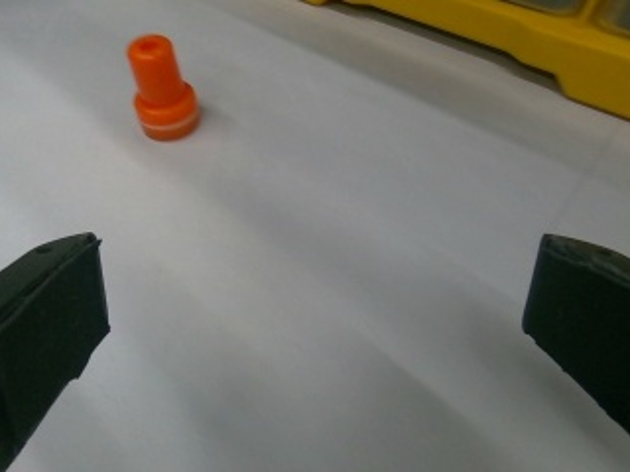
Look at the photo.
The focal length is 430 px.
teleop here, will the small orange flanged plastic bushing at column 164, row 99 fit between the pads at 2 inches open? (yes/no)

Yes

